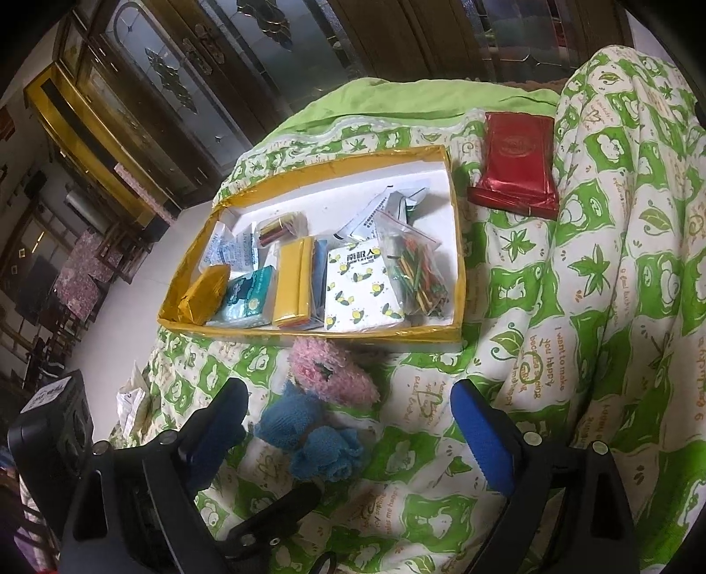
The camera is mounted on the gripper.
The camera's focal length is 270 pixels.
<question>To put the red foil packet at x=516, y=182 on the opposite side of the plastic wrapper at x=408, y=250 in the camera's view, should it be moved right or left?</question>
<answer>Left</answer>
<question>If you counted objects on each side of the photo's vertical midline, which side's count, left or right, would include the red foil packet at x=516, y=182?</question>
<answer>Right</answer>
